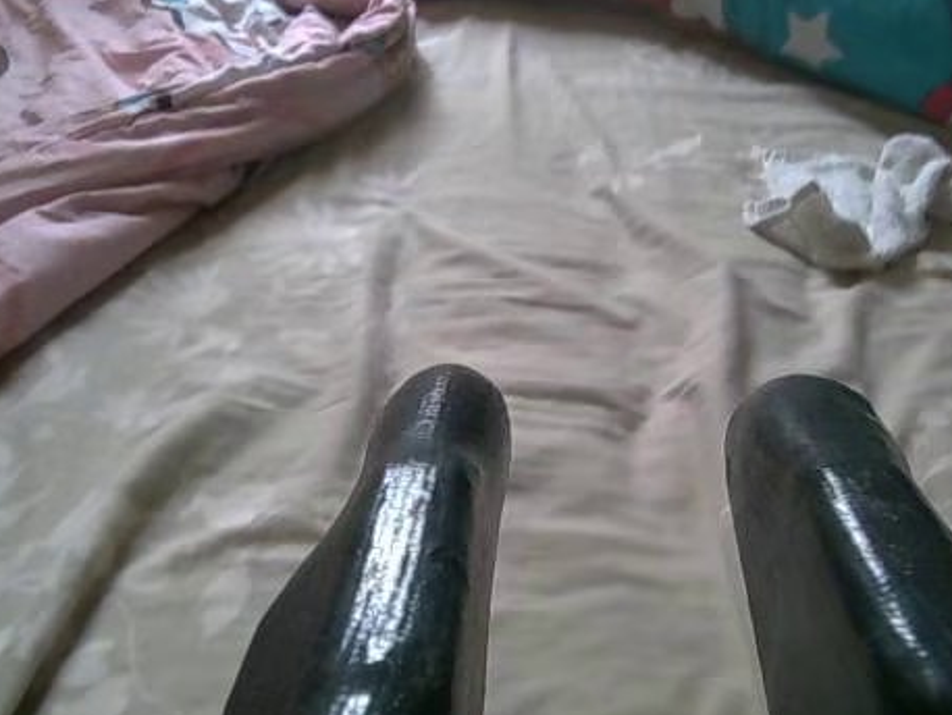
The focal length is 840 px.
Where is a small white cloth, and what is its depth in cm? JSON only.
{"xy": [849, 213], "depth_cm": 59.5}
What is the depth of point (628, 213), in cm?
62.2
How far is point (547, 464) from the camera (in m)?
0.422
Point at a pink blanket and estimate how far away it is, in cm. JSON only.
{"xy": [90, 65], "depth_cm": 71.3}
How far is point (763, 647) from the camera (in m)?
0.093
